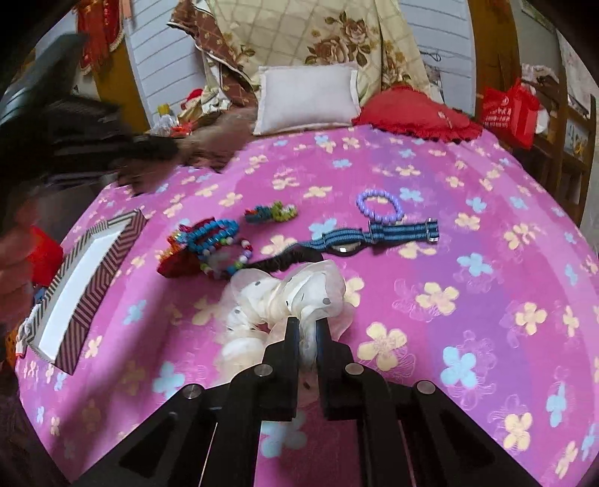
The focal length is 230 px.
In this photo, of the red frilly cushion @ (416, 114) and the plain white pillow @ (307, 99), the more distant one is the plain white pillow.
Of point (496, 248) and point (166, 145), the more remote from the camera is point (496, 248).
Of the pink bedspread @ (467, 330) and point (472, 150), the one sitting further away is point (472, 150).
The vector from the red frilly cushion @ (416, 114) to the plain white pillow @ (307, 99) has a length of 417 mm.
